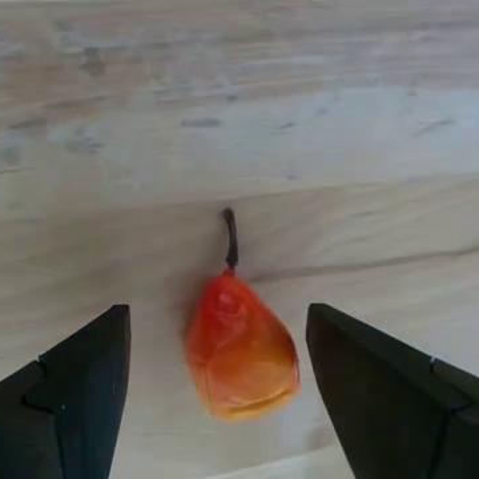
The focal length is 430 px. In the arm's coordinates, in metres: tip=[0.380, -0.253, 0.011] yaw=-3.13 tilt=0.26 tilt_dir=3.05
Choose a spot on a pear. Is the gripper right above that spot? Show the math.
Pear: pixel (240, 355)
Spot straight below the gripper: (202, 296)
Error right in the picture ≈ 0.005 m
Error up in the picture ≈ -0.010 m
Picture right, in the arm's axes = (cos(yaw), sin(yaw)) = (cos(-3.13), sin(-3.13)) = (-1.000, -0.012)
Picture up, in the arm's axes = (-sin(yaw), cos(yaw)) = (0.012, -1.000)
Move = error right × picture right + error up × picture up = 0.005 × (-1.000, -0.012) + (-0.010) × (0.012, -1.000) = (-0.005, 0.010) m
New position = tip + move = (0.380, -0.253) + (-0.005, 0.010) = (0.375, -0.243) m
Length of the move = √((-0.005)² + 0.010²) = 0.011 m
Lined up (within 0.02 m)? 0.011 < 0.02, so yes
